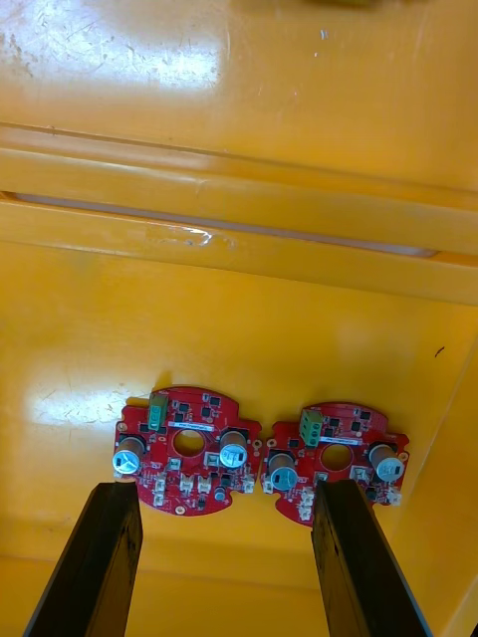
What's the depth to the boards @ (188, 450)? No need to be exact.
25 centimeters

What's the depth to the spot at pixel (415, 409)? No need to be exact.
24 centimeters

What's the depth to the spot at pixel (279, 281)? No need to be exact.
21 centimeters

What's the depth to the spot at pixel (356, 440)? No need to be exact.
24 centimeters

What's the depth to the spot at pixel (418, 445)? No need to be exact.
25 centimeters

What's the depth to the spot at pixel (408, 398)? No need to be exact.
23 centimeters

